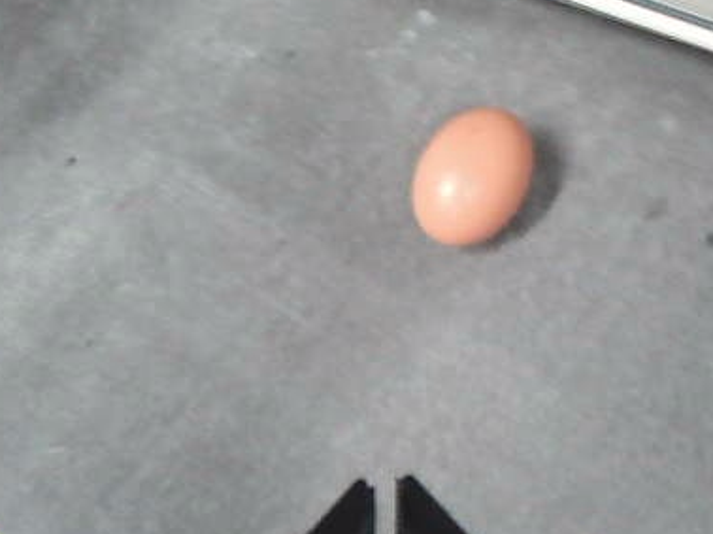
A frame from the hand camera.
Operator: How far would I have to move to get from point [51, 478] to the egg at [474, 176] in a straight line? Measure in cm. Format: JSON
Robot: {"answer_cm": 21.5}
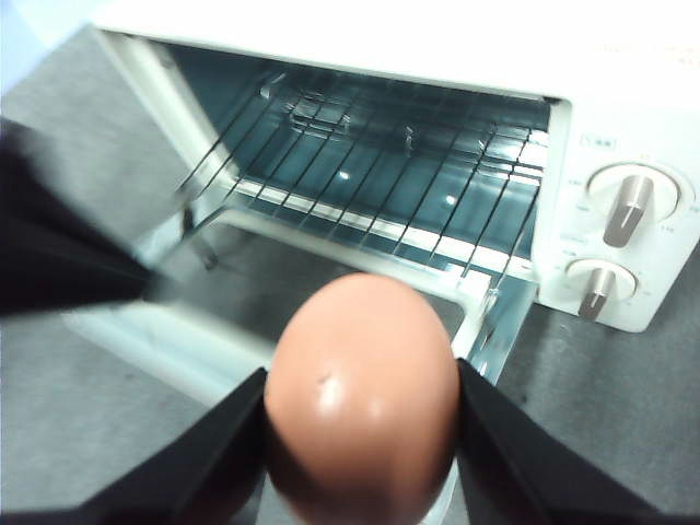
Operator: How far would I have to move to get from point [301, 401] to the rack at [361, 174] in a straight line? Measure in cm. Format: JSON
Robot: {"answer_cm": 37.3}
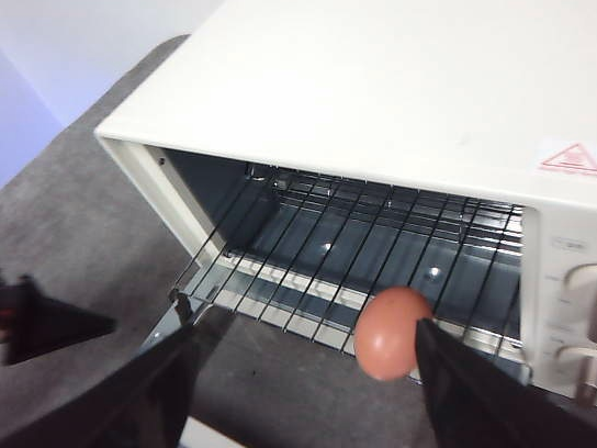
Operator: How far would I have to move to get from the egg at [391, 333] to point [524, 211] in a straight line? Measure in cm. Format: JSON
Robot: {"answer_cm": 11.2}
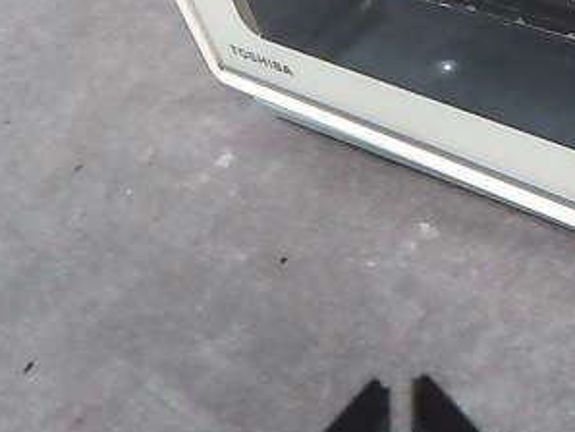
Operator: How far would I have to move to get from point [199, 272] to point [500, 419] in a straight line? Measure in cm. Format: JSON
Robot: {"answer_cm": 16.0}
